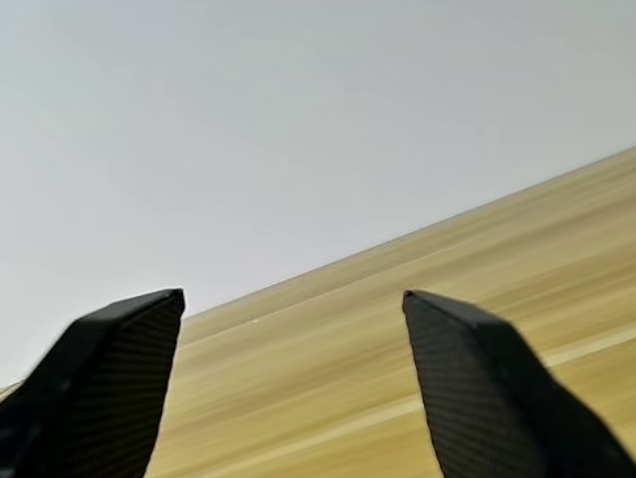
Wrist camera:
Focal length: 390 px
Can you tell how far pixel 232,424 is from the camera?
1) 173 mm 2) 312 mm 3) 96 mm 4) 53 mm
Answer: 2
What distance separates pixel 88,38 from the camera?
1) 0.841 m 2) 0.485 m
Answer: 2
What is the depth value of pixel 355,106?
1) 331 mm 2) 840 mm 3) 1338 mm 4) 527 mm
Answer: 4
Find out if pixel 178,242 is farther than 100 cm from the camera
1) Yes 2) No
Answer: 2
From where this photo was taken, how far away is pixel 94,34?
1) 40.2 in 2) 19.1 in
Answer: 2
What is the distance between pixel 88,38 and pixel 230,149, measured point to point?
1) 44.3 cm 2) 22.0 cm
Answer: 2
